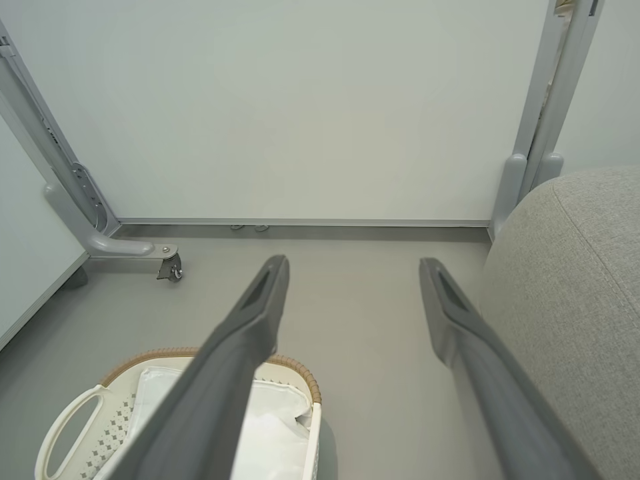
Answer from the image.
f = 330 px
Query: How far from the camera would you say the point at column 549, row 241 is?
Result: About 31.6 cm.
Query: How far from the camera would you say the point at column 605, row 355 is?
Result: About 22.3 cm.
Query: How far from the camera would you say the basket seen at column 116, row 400 is?
Result: About 44.3 cm.
